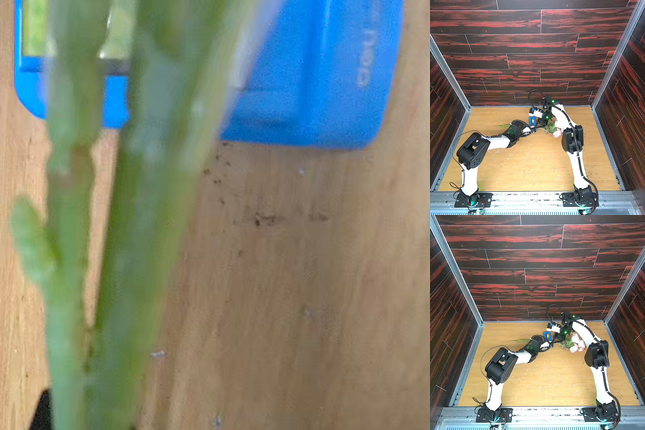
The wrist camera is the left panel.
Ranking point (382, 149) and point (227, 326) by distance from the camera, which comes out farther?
point (227, 326)

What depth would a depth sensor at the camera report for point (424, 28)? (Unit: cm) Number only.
11.1

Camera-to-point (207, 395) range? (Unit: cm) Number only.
17.2

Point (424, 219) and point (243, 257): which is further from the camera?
point (243, 257)

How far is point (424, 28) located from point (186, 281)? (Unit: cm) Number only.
10.0

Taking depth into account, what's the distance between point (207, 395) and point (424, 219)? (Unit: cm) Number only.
9.2

